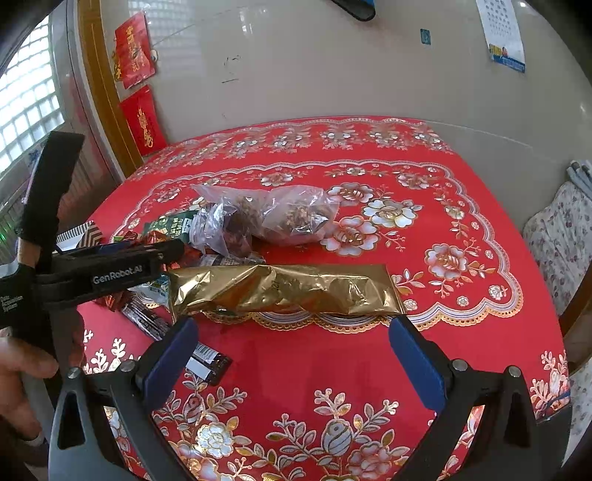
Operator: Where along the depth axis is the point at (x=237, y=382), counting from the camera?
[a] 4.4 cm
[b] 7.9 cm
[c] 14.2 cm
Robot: c
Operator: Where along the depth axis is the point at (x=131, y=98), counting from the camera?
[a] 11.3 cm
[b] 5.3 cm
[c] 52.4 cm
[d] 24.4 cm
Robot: c
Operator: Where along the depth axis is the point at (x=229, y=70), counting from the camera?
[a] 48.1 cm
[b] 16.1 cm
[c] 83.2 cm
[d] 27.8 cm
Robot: a
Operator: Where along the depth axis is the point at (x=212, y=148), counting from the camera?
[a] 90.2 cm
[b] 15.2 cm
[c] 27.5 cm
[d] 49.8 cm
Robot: d
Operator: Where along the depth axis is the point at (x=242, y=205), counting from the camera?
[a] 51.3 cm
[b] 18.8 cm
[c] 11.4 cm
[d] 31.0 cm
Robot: b
